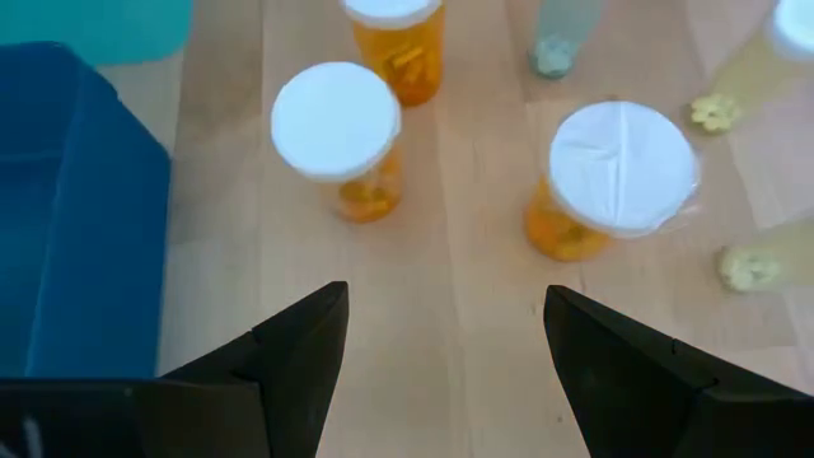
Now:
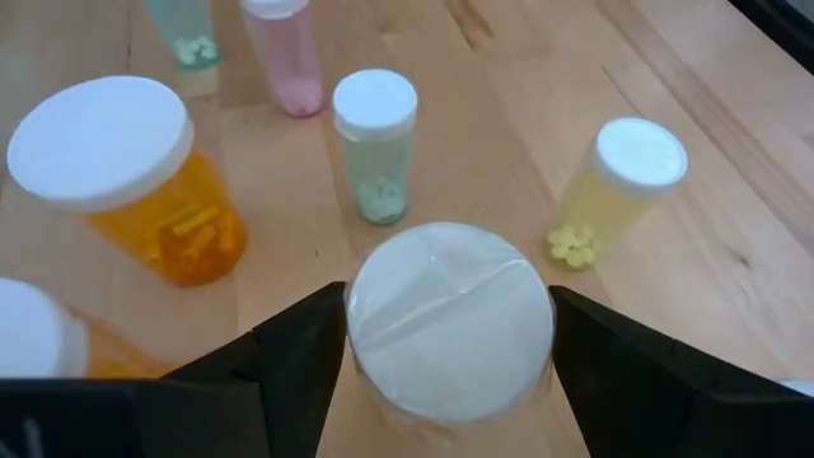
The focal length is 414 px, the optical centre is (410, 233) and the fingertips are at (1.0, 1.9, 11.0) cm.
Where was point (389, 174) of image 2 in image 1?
[569, 34]
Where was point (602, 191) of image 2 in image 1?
[764, 63]
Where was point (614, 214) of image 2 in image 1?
[767, 82]
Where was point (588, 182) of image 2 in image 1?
[750, 51]
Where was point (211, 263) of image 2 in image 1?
[421, 91]
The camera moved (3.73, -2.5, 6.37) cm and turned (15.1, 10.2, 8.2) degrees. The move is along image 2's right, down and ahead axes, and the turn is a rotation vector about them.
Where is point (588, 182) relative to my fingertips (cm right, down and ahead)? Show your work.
In image 1: (750, 51)
Lens distortion: small, but the point shifts too little to triangulate reliably
Depth ≈ 13.5 cm
Right of the camera = (x - centre x) * depth / focal length = (588 - 410) * 13.5 / 414 = 5.8 cm
Down from the camera = (y - centre y) * depth / focal length = (182 - 233) * 13.5 / 414 = -1.7 cm
Offset = (right, down, depth) - fingertips = (5.8, -1.7, 13.5) - (1.0, 1.9, 11.0) = (4.8, -3.6, 2.5) cm
Would closing now pinch that exact spot? no
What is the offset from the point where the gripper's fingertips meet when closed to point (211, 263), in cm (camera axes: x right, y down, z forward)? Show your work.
In image 1: (421, 91)
Lens distortion: small
With the camera's turn undone = (421, 91) rotated by (-15.1, -10.2, -8.2) degrees = (336, 209)
Shift in x = 336 - 211 = 125 px
Pixels from centre = 336 - 410 = -74 px
Depth = (focal length * move right - pixels from centre * move ahead) / shift = (414 * 3.73 - (-74) * 6.37) / 125 = (1544.22 - (-471.38)) / 125 = 2015.6 / 125 = 16.1 cm
Right of the camera = (x - centre x) * depth / focal length = (211 - 410) * 16.1 / 414 = -7.7 cm
Down from the camera = (y - centre y) * depth / focal length = (263 - 233) * 16.1 / 414 = 1.2 cm
Offset = (right, down, depth) - fingertips = (-7.7, 1.2, 16.1) - (1.0, 1.9, 11.0) = (-8.7, -0.7, 5.1) cm
Would closing now pinch that exact spot? no
